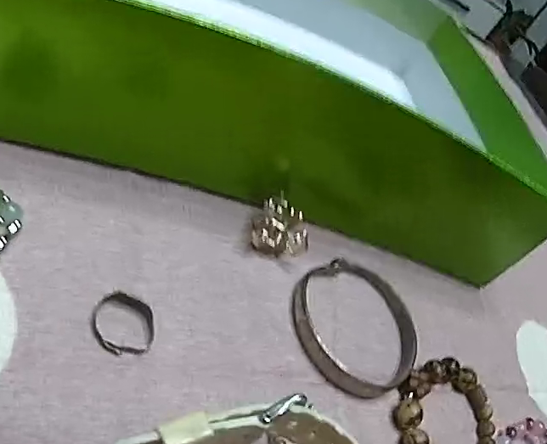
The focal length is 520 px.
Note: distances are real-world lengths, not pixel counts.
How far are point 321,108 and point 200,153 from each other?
5.0 centimetres

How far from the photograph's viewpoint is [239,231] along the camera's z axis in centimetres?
21.3

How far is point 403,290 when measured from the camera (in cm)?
24.5

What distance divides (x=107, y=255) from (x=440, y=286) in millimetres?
173

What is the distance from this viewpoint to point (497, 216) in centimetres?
23.6

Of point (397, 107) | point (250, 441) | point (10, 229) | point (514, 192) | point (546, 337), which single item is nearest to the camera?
point (250, 441)

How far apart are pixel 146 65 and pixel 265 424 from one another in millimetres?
118

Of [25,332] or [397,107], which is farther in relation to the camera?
[397,107]

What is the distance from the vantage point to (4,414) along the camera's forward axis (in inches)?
4.86

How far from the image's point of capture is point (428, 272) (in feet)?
0.87

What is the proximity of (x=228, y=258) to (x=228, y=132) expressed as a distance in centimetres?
4.8

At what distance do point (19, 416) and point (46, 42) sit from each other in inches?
4.68

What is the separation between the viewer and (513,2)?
7.765 feet

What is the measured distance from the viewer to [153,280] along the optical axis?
0.18 meters

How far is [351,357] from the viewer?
20.2cm

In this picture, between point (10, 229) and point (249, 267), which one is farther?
point (249, 267)

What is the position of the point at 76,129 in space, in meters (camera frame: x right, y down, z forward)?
(-0.071, -0.037, 0.184)

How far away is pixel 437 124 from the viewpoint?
0.20 metres

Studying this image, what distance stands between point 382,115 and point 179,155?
3.11 inches

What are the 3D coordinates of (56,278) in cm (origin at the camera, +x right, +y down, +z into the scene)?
(-7.0, 1.7, 15.9)

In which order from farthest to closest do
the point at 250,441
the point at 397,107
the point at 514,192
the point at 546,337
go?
the point at 546,337
the point at 514,192
the point at 397,107
the point at 250,441

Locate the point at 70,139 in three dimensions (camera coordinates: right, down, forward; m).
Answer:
(-0.075, -0.034, 0.187)

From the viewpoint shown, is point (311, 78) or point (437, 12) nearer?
point (311, 78)
